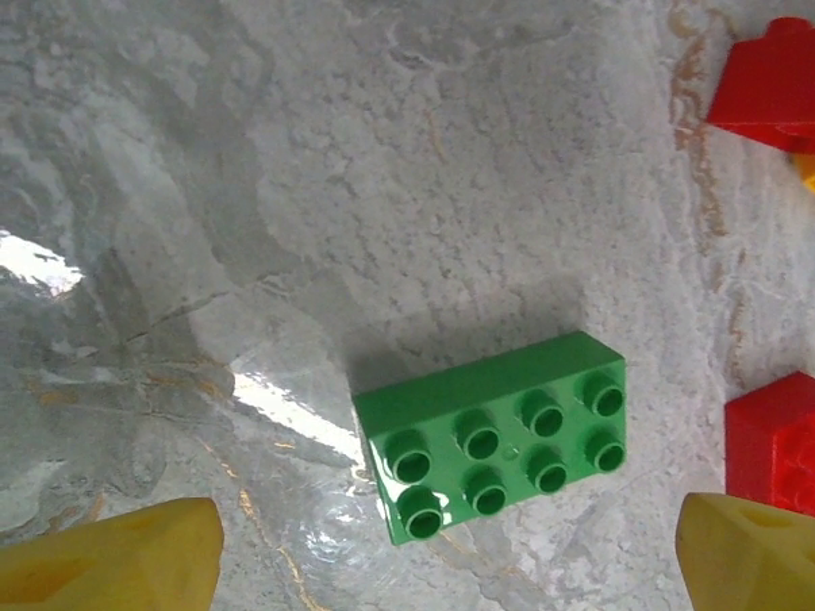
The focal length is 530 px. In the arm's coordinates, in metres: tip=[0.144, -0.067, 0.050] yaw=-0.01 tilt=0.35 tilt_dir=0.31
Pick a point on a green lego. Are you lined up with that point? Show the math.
Green lego: at (476, 438)
Where the gripper would land: (413, 459)
Gap right in the picture ~ 0.016 m
Gap up in the picture ~ 0.000 m
Picture right, in the arm's axes = (cos(yaw), sin(yaw)) = (cos(-0.01), sin(-0.01)) = (1.000, -0.010)
Picture up, in the arm's axes = (-sin(yaw), cos(yaw)) = (0.010, 1.000)
Move = gap right * picture right + gap up * picture up = 0.016 * (1.000, -0.010) + 0.000 * (0.010, 1.000) = (0.016, 0.000) m
Target = tip + move = (0.144, -0.067) + (0.016, 0.000) = (0.160, -0.067) m
Length of the move = sqrt(0.016**2 + 0.000**2) = 0.016 m
Lined up (within 0.02 m)? 0.016 < 0.02, so yes
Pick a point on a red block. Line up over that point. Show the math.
Red block: at (794, 429)
Where the gripper would land: (413, 459)
Gap right in the picture ~ 0.119 m
Gap up in the picture ~ -0.019 m, after correcting for the viewing angle (in raw pixels, the point is above the landing spot)
Picture right, in the arm's axes = (cos(yaw), sin(yaw)) = (cos(-0.01), sin(-0.01)) = (1.000, -0.010)
Picture up, in the arm's axes = (-sin(yaw), cos(yaw)) = (0.010, 1.000)
Move = gap right * picture right + gap up * picture up = 0.119 * (1.000, -0.010) + (-0.019) * (0.010, 1.000) = (0.119, -0.020) m
Target = tip + move = (0.144, -0.067) + (0.119, -0.020) = (0.263, -0.087) m
Length of the move = sqrt(0.119**2 + (-0.020)**2) = 0.121 m
Lined up to begin with (within 0.02 m)? 0.121 >= 0.02, so no
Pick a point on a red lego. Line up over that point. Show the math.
Red lego: at (791, 91)
Where the gripper would land: (413, 459)
Gap right in the picture ~ 0.086 m
Gap up in the picture ~ 0.073 m
Picture right, in the arm's axes = (cos(yaw), sin(yaw)) = (cos(-0.01), sin(-0.01)) = (1.000, -0.010)
Picture up, in the arm's axes = (-sin(yaw), cos(yaw)) = (0.010, 1.000)
Move = gap right * picture right + gap up * picture up = 0.086 * (1.000, -0.010) + 0.073 * (0.010, 1.000) = (0.087, 0.072) m
Target = tip + move = (0.144, -0.067) + (0.087, 0.072) = (0.231, 0.005) m
Length of the move = sqrt(0.087**2 + 0.072**2) = 0.113 m
Lined up to begin with (within 0.02 m)? 0.113 >= 0.02, so no
